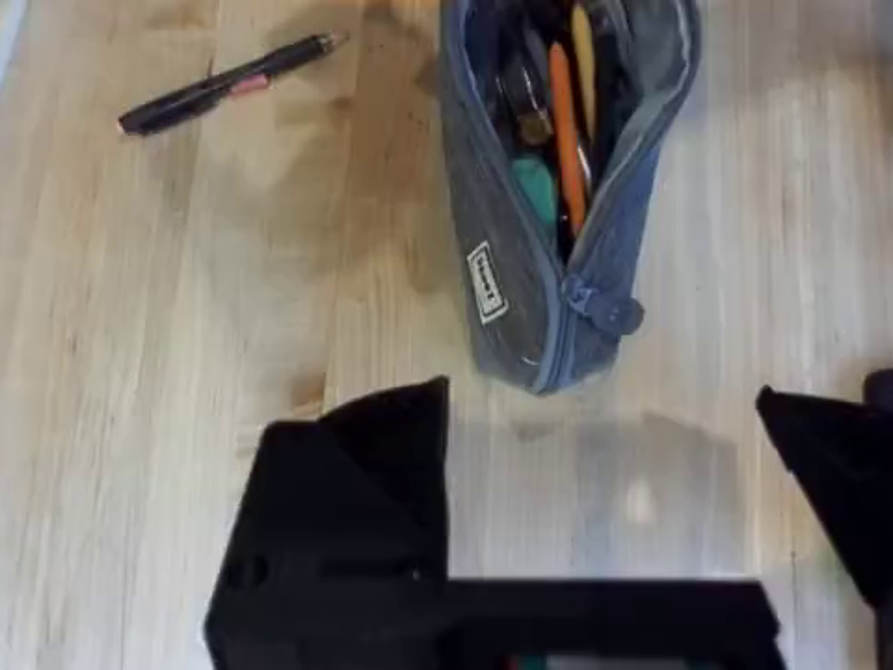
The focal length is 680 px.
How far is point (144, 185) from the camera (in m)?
0.402
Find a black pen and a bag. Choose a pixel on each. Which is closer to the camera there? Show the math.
Black pen: pixel (227, 84), depth ≈ 40.9 cm
Bag: pixel (560, 187), depth ≈ 35.5 cm
Compare the depths: 35.5 < 40.9
Closer: bag
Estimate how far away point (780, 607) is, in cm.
34.2
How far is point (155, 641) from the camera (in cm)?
35.8
